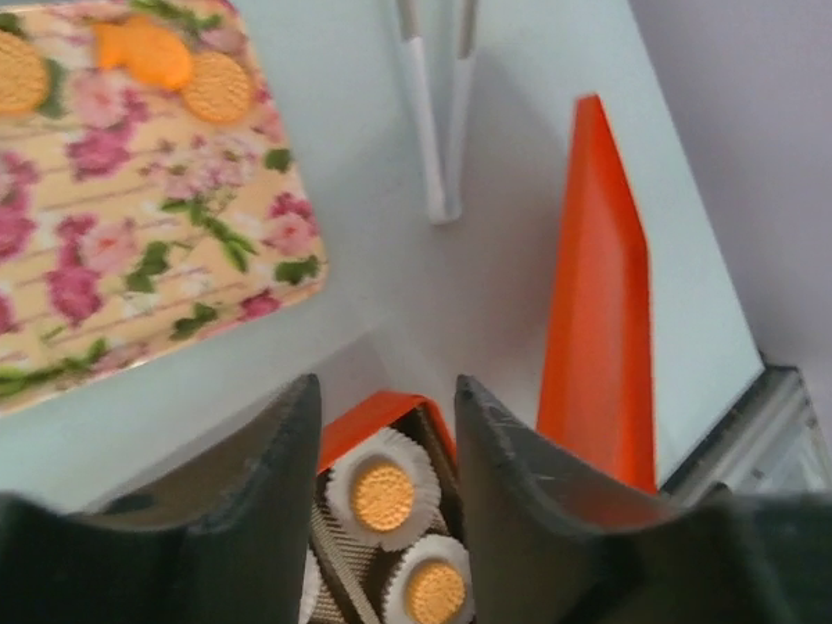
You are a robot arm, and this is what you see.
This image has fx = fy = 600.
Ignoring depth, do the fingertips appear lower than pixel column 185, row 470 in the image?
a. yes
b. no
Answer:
b.
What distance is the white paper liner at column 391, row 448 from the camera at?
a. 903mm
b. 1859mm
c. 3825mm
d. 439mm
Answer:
d.
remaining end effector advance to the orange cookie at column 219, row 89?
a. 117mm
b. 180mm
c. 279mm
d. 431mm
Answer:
c.
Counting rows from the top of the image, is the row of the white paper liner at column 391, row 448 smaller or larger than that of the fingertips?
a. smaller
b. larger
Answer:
b.
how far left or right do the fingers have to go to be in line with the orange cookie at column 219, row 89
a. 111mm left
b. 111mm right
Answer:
a.
